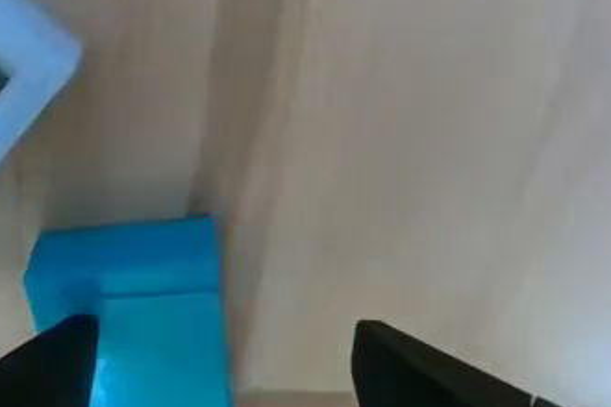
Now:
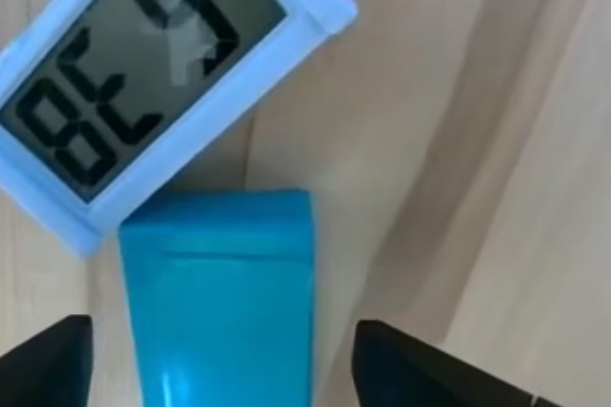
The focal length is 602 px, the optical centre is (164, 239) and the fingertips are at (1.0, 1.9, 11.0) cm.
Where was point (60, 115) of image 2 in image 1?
out of view
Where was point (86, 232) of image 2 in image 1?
out of view
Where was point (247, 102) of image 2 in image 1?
out of view
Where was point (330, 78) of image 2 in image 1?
[86, 111]
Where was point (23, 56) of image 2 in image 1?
out of view
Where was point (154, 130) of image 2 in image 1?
out of view
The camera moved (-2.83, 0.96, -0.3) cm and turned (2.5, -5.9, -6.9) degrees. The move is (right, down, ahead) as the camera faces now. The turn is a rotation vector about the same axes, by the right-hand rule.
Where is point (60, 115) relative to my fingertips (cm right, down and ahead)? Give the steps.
In image 1: out of view, so can't triangulate
Depth: about 9.7 cm
Right of the camera = (x - centre x) * depth / focal length = (60 - 164) * 9.7 / 602 = -1.7 cm
Down from the camera = (y - centre y) * depth / focal length = (115 - 239) * 9.7 / 602 = -2.0 cm
From the fingertips = (right, down, depth) - fingertips = (-1.7, -2.0, 9.7) - (1.0, 1.9, 11.0) = (-2.7, -3.9, -1.3) cm
If I closed now, would that point be between the fingertips? no
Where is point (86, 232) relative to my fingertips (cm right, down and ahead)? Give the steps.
In image 1: out of view, so can't triangulate
Depth: about 10.2 cm
Right of the camera = (x - centre x) * depth / focal length = (86 - 164) * 10.2 / 602 = -1.3 cm
Down from the camera = (y - centre y) * depth / focal length = (232 - 239) * 10.2 / 602 = -0.1 cm
From the fingertips = (right, down, depth) - fingertips = (-1.3, -0.1, 10.2) - (1.0, 1.9, 11.0) = (-2.3, -2.0, -0.8) cm
If I closed now, would that point be between the fingertips? no
